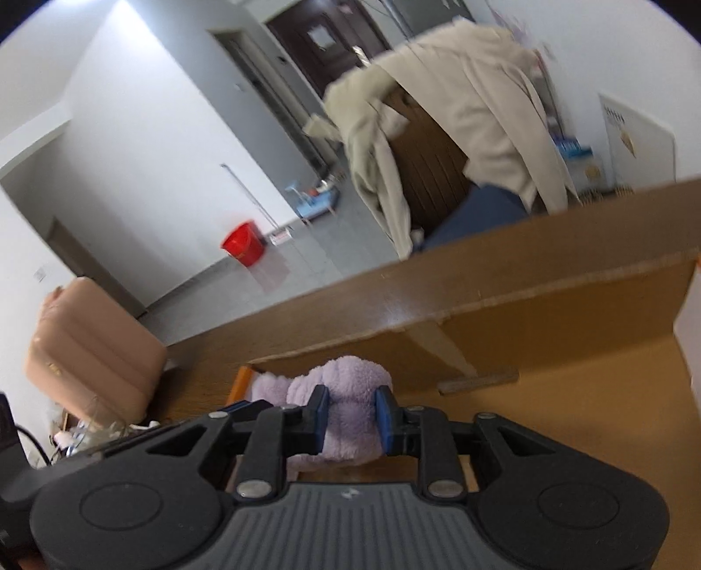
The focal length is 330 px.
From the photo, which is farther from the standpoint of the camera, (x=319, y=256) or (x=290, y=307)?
(x=319, y=256)

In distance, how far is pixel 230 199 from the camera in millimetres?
2430

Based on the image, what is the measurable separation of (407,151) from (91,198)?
3.470 metres

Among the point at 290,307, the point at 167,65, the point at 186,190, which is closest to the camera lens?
the point at 290,307

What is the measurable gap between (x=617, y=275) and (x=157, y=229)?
3.408 m

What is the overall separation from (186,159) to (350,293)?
2.557 metres

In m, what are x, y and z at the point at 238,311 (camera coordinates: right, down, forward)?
(-0.805, -0.032, 2.221)

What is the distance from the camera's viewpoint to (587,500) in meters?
0.042

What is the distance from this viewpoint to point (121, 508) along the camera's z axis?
3.9 cm

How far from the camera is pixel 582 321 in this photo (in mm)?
155

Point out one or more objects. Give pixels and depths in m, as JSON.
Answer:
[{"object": "pink suitcase", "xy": [88, 351], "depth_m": 0.341}, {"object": "box wall", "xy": [526, 316], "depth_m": 0.161}, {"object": "toy", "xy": [351, 386], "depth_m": 0.133}]

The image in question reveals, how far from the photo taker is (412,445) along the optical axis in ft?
0.287

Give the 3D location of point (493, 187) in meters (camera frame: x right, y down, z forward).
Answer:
(0.295, -0.270, 0.597)

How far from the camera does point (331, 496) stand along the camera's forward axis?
53 mm

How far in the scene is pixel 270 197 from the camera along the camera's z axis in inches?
94.87

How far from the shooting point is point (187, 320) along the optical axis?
2691mm

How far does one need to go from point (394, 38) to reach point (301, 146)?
1.827m

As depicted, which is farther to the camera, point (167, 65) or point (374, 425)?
point (167, 65)
